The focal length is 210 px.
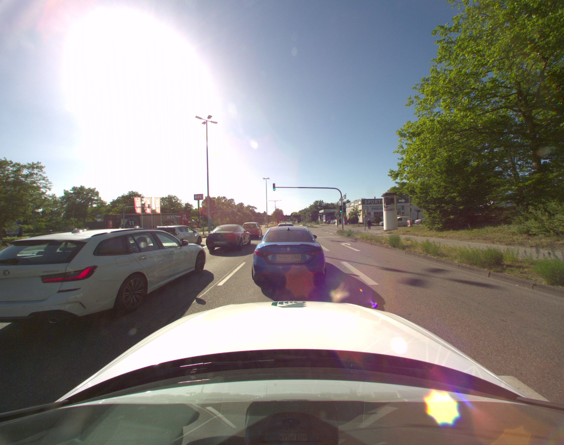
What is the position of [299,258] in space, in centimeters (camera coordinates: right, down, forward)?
(31, 82, 472)

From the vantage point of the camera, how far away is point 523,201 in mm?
10462

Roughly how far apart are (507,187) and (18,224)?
25.8 metres

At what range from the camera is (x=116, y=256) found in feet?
11.6

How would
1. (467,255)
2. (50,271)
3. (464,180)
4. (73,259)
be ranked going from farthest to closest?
(464,180) → (467,255) → (73,259) → (50,271)

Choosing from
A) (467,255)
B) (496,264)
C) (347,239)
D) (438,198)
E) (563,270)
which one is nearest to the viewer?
(563,270)

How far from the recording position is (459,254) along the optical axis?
22.1 ft

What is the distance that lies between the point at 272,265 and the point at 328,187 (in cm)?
2133

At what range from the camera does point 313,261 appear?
4763 millimetres

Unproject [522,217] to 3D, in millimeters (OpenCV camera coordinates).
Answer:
(11180, -179, 9990)

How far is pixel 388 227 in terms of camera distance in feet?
73.1

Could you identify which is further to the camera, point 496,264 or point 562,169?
point 562,169

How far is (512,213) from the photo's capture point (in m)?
10.7

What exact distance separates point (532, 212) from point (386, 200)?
42.7 ft

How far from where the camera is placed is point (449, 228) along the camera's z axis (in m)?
14.6

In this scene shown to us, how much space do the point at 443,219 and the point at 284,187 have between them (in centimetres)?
1560

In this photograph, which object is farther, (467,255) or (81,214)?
(81,214)

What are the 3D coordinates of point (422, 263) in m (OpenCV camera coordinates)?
(5.02, 1.52, 7.78)

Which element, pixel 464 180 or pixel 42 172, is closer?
pixel 464 180

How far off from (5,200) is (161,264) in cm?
2684

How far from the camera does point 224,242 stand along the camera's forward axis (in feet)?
35.8

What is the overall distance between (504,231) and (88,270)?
15729 mm

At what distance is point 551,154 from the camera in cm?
1071
